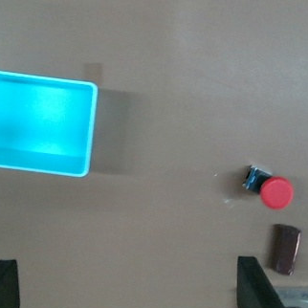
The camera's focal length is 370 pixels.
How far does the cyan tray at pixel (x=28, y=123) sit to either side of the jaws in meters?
0.158 left
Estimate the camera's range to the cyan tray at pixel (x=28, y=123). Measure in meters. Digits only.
0.496
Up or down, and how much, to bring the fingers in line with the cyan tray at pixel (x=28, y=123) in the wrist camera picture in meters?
0.037 up
